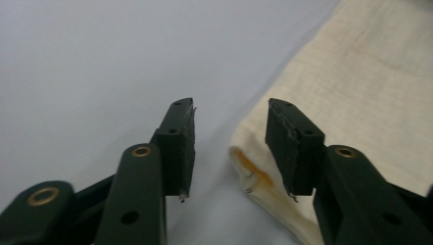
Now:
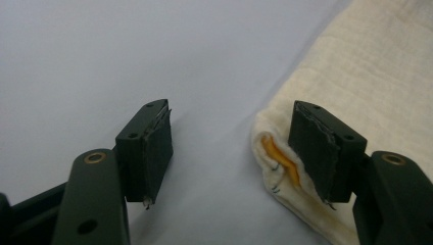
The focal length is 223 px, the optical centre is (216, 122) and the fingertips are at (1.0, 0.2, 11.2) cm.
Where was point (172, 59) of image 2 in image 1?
[164, 75]
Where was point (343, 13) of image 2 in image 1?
[309, 44]
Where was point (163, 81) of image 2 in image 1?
[156, 94]
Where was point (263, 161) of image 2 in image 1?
[240, 169]
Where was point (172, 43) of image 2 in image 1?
[164, 61]
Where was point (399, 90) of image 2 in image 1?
[352, 109]
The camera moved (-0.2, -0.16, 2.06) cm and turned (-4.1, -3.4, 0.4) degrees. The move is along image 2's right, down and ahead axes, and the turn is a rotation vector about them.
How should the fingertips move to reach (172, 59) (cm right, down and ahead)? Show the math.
In image 1: (164, 75)
Lens distortion: small
Corrected for the turn = (164, 75) rotated by (4.1, 3.4, -0.4) degrees = (177, 59)
Disparity in x = 177 - 172 = 5 px, too small to triangulate
Estimated depth ≈ 15.1 cm
Right of the camera = (x - centre x) × depth / focal length = (172 - 216) × 15.1 / 223 = -3.0 cm
Down from the camera = (y - centre y) × depth / focal length = (59 - 122) × 15.1 / 223 = -4.3 cm
From the fingertips = (right, down, depth) - fingertips = (-3.0, -4.3, 15.1) - (1.0, 0.2, 11.2) = (-4.0, -4.5, 3.9) cm
If I closed now, would that point be between the fingertips? no
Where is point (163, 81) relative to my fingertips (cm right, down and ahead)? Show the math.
In image 1: (156, 94)
Lens distortion: small
Corrected for the turn = (156, 94) rotated by (4.1, 3.4, -0.4) degrees = (169, 79)
Disparity in x = 169 - 163 = 6 px, too small to triangulate
Estimated depth ≈ 14.4 cm
Right of the camera = (x - centre x) × depth / focal length = (163 - 216) × 14.4 / 223 = -3.4 cm
Down from the camera = (y - centre y) × depth / focal length = (81 - 122) × 14.4 / 223 = -2.6 cm
From the fingertips = (right, down, depth) - fingertips = (-3.4, -2.6, 14.4) - (1.0, 0.2, 11.2) = (-4.4, -2.8, 3.2) cm
If I closed now, would that point be between the fingertips? no
